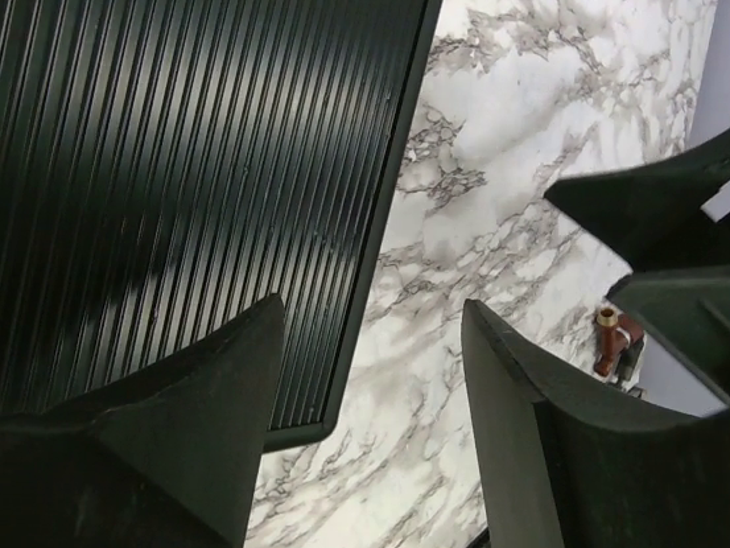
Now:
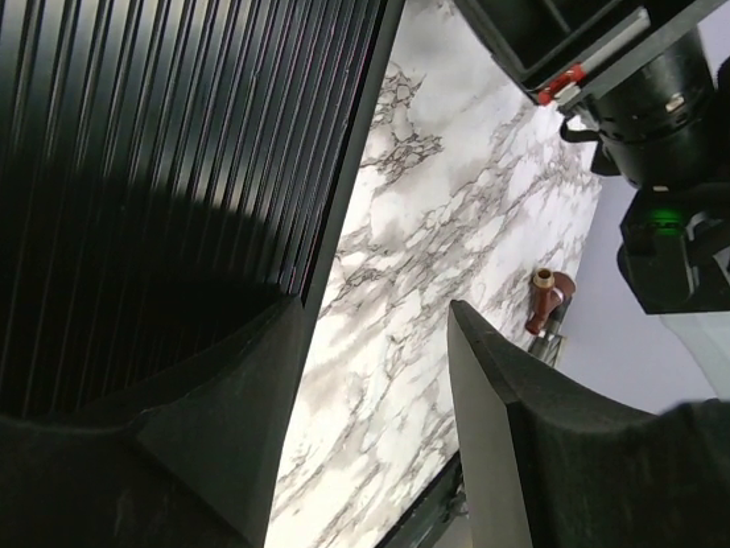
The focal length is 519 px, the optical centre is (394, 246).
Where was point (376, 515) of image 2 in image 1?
[443, 534]
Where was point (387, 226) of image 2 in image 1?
[439, 245]
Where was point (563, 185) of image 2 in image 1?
hidden
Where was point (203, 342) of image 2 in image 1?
moved
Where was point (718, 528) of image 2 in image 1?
on the gripper
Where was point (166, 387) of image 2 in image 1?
on the gripper
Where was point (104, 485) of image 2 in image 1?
on the gripper
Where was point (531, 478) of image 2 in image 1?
on the gripper
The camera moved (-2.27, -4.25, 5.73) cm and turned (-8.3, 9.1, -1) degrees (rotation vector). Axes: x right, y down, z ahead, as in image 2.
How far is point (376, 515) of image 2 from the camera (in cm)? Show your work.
Same point in image 1: (443, 534)
Lens distortion: small
Corrected for the turn = (443, 534) rotated by (8.3, -9.1, 1) degrees = (356, 442)
Parallax in y = 442 − 515 = -73 px
Pixels from centre = 442 − 246 = 196 px
Depth = (focal length × move down − pixels from centre × move ahead) / parallax = (519 × (-4.25) − 196 × 5.73) / (-73) = (-2205.75 − 1123.08) / (-73) = -3328.83 / (-73) = 45.6 cm
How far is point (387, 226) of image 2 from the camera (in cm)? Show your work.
Same point in image 1: (439, 245)
Lens distortion: small
Corrected for the turn = (439, 245) rotated by (8.3, -9.1, 1) degrees = (357, 169)
Parallax in y = 169 − 226 = -57 px
Pixels from centre = 169 − 246 = -77 px
Depth = (focal length × move down − pixels from centre × move ahead) / parallax = (519 × (-4.25) − (-77) × 5.73) / (-57) = (-2205.75 − (-441.21)) / (-57) = -1764.54 / (-57) = 31.0 cm
